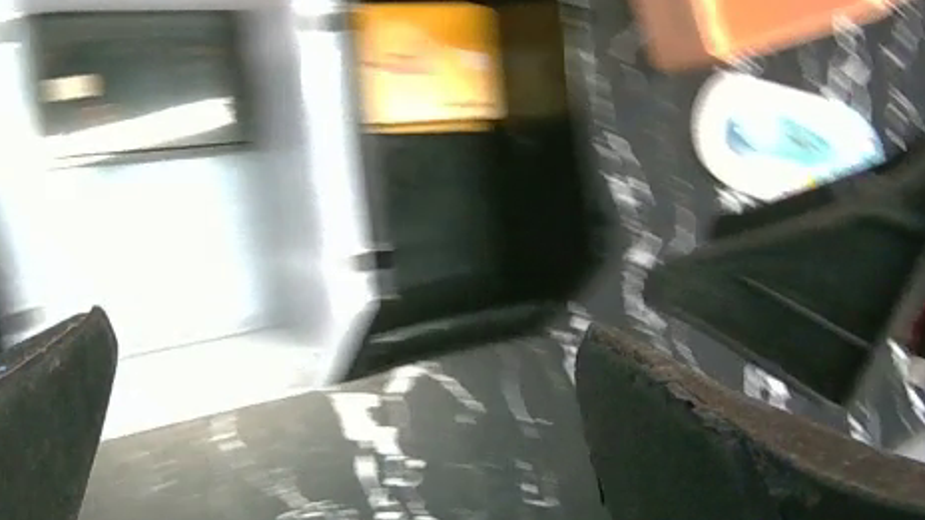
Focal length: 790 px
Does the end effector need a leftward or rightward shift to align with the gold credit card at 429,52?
Right, as far as I can tell.
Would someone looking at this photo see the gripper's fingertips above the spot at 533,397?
Yes.
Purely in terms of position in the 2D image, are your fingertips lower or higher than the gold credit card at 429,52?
In the 2D image, the fingertips appear lower than the gold credit card at 429,52.
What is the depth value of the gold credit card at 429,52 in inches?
I'd estimate 14.6 in.
